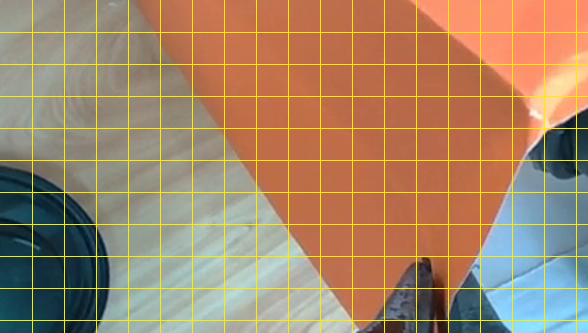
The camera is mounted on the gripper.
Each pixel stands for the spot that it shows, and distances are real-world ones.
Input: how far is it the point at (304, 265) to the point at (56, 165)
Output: About 4.9 inches.
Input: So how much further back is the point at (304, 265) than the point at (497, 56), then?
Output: Roughly 10.5 inches farther from the camera.
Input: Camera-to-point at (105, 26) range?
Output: Its depth is about 13.4 inches.
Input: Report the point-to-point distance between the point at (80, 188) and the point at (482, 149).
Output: Around 10.2 inches.
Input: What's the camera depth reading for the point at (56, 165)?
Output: Roughly 13.2 inches from the viewpoint.
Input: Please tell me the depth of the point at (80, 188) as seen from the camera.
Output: Roughly 13.3 inches from the viewpoint.
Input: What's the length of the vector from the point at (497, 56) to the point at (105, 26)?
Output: Looks like 10.4 inches.
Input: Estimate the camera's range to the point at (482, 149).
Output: I'd say 4.3 inches.
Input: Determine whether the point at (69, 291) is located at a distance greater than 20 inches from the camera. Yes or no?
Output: No
